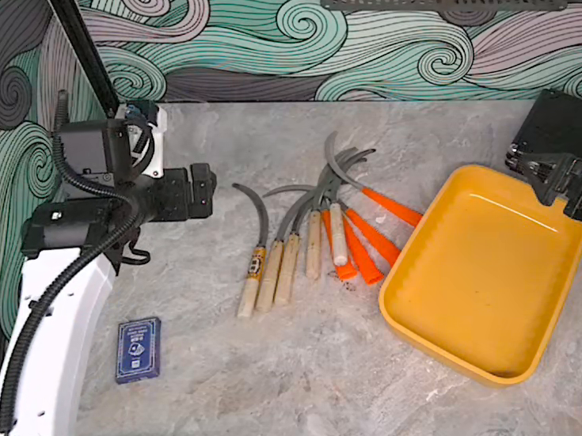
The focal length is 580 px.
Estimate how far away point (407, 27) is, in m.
1.14
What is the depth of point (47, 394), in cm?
42.0
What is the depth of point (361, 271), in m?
0.97
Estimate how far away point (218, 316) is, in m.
0.93
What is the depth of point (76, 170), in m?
0.56
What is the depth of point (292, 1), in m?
1.09
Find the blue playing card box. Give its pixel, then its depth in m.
(139, 339), 0.884 m
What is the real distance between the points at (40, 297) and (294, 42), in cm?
79.1
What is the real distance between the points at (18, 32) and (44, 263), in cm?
62.4
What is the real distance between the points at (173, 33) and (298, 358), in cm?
67.6
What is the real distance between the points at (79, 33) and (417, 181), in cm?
71.0
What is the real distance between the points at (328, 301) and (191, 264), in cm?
25.1
